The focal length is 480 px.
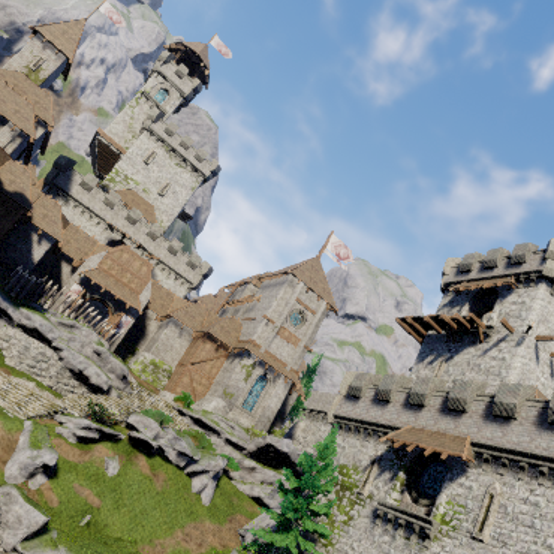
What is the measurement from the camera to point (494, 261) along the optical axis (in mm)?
38083

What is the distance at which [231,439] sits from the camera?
4081 centimetres

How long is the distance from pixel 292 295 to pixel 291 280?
66.9 inches

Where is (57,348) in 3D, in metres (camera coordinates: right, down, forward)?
(-15.20, 5.23, 35.68)

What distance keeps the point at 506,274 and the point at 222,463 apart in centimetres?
2634

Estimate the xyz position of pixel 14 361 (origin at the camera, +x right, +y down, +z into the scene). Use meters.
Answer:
(-17.24, 5.85, 33.99)

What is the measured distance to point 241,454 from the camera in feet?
134

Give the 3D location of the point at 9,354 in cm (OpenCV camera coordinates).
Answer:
(-1750, 535, 3401)

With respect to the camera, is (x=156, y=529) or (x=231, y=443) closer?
(x=156, y=529)

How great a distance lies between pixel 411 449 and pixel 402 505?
325 centimetres

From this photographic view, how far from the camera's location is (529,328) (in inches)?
1237

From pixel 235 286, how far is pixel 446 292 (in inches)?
1017

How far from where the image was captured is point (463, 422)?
24.4 m

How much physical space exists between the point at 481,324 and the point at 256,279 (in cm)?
2878

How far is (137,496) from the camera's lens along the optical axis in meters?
29.2

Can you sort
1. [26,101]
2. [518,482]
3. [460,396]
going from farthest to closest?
[26,101] → [460,396] → [518,482]

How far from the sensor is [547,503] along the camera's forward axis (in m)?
18.7

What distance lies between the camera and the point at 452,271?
4227 cm

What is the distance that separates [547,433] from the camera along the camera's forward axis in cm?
2030

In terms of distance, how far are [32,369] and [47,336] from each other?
2419 millimetres

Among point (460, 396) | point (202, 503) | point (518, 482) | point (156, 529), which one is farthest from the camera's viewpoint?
point (202, 503)

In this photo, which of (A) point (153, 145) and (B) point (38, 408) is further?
(A) point (153, 145)
